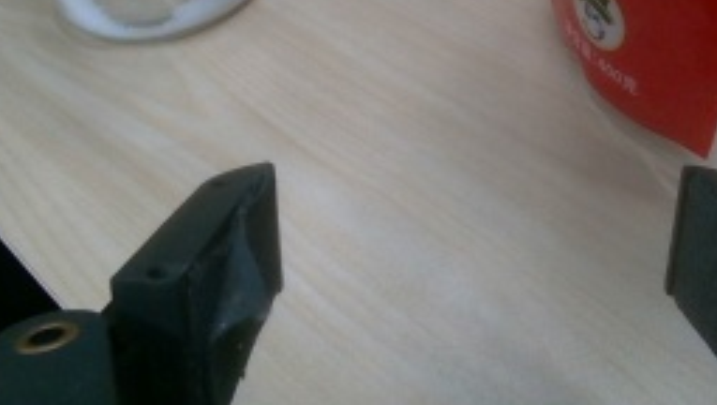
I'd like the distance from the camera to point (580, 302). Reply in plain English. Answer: The picture puts point (580, 302) at a depth of 5.6in.
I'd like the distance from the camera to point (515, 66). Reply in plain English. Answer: The picture puts point (515, 66) at a depth of 7.5in.
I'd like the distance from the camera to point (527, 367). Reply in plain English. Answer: The picture puts point (527, 367) at a depth of 5.4in.
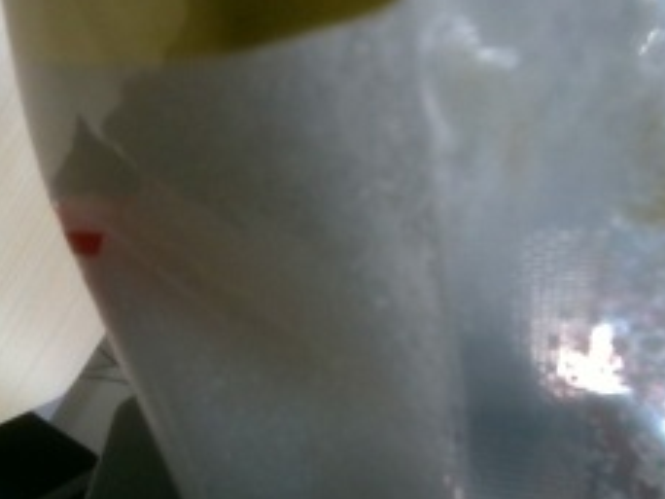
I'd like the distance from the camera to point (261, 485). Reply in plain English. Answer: The picture puts point (261, 485) at a depth of 2.4in.
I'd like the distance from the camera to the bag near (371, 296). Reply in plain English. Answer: The picture puts the bag near (371, 296) at a depth of 2.7in.
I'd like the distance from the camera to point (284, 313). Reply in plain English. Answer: The picture puts point (284, 313) at a depth of 2.6in.
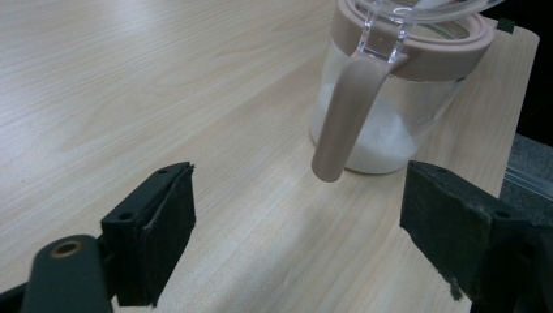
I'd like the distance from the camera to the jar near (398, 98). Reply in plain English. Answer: The picture puts the jar near (398, 98) at a depth of 5.7in.
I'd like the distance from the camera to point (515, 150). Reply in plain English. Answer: The picture puts point (515, 150) at a depth of 39.7in.
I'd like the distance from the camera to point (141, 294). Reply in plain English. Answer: The picture puts point (141, 294) at a depth of 2.6in.
